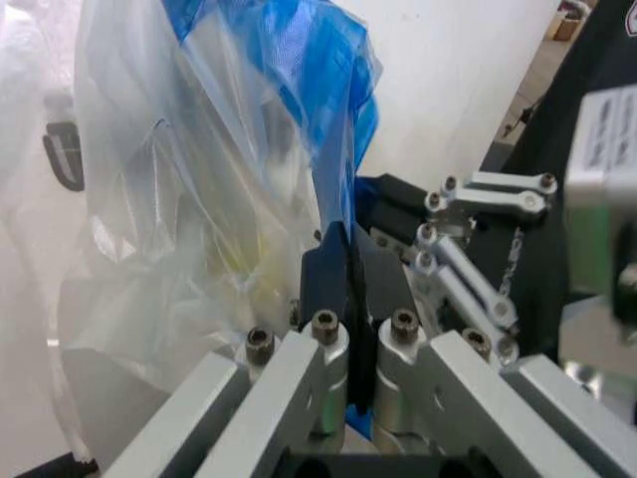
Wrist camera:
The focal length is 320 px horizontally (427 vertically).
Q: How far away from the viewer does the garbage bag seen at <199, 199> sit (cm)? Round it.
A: 23 cm
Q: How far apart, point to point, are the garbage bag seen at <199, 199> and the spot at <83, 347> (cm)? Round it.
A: 13 cm
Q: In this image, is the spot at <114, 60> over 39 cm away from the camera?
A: no
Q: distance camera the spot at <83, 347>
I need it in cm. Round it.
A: 25 cm
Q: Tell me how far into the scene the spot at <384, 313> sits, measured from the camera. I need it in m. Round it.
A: 0.09 m
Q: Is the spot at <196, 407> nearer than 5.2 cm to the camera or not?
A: no
